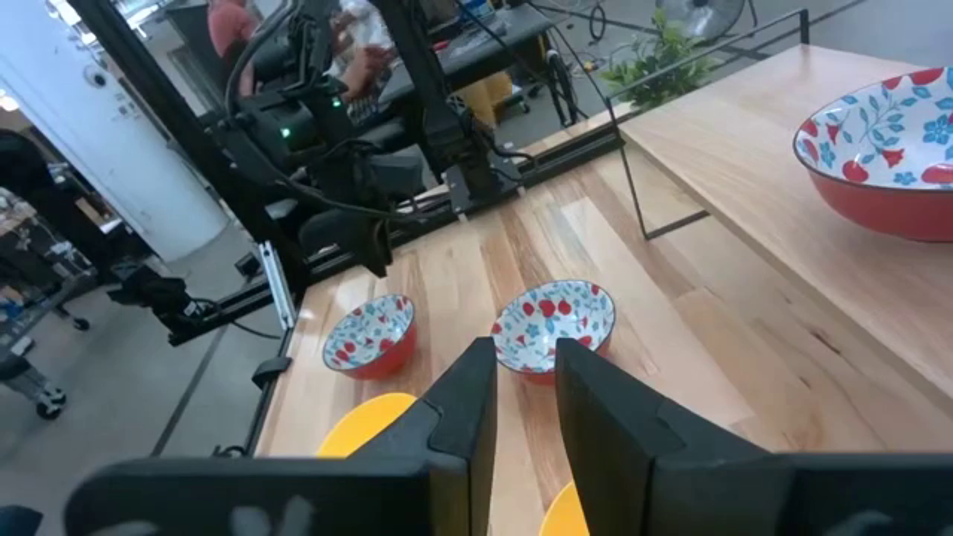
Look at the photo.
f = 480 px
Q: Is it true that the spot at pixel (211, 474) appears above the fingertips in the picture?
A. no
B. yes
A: A
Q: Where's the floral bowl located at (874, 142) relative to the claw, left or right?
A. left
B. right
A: B
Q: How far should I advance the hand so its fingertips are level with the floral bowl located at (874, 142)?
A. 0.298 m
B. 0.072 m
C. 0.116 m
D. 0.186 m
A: D
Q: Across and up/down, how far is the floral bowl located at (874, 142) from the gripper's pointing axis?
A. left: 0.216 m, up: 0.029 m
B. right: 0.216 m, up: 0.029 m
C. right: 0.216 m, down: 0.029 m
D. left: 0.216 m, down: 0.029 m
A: B
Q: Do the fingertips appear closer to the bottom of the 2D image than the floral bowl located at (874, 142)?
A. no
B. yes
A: B
